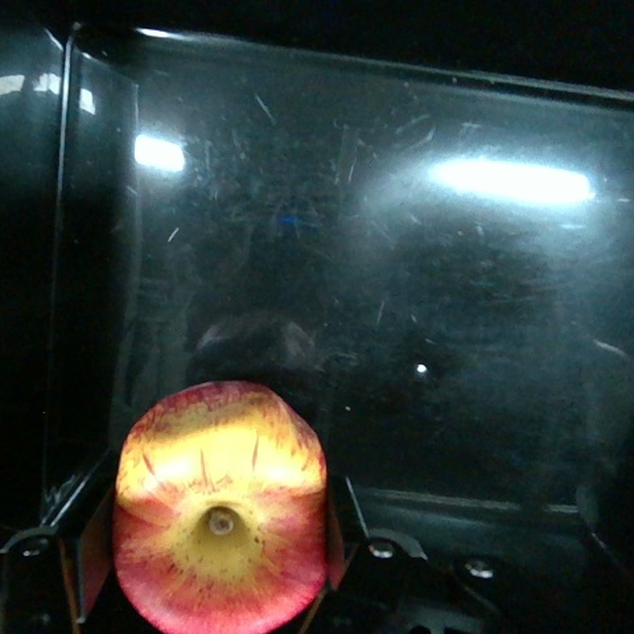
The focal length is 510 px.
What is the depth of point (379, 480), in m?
0.210
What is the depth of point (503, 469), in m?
0.203
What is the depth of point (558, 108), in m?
0.172
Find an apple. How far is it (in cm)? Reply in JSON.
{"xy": [218, 522], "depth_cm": 14.4}
